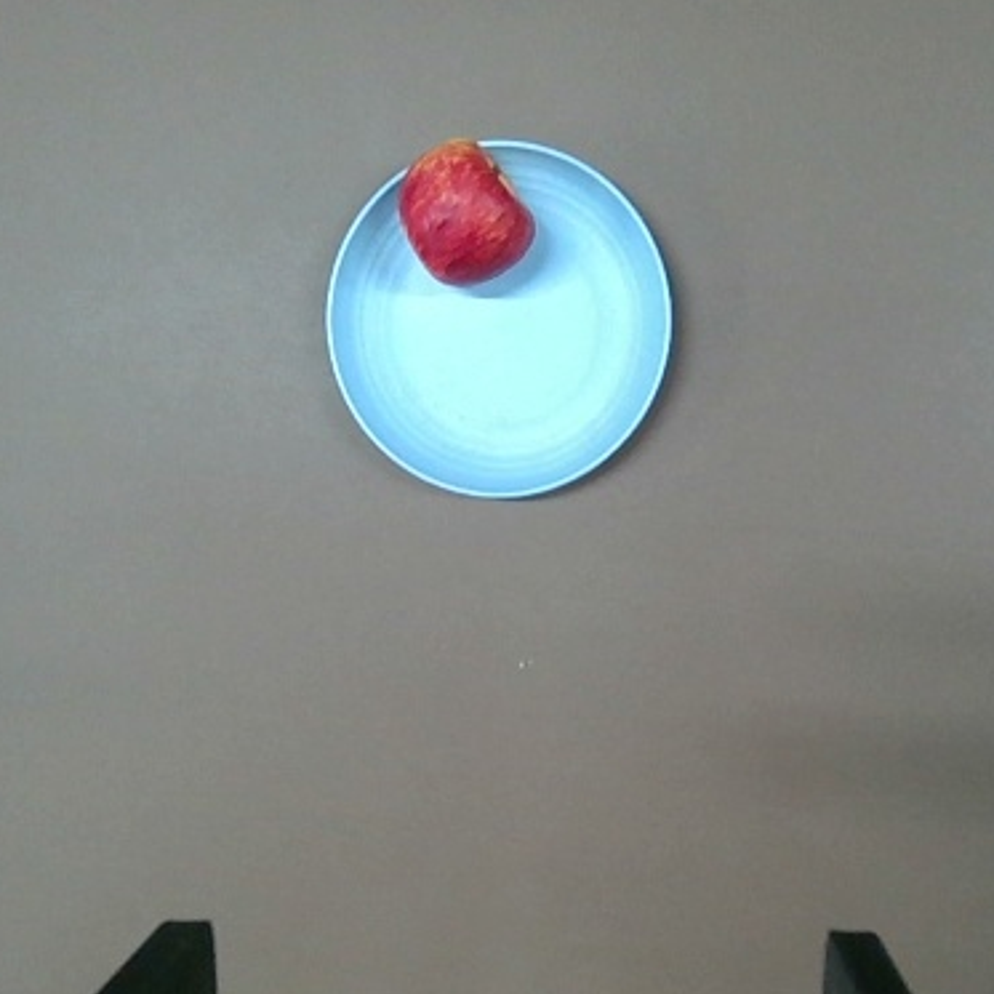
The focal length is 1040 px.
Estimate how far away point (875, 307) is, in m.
0.589
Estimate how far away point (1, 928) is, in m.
0.694
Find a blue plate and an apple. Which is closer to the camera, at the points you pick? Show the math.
Blue plate: at (499, 387), depth ~ 60.6 cm
Apple: at (467, 227), depth ~ 53.4 cm
Compare the depths: 53.4 < 60.6
Answer: apple
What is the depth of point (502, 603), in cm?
63.3
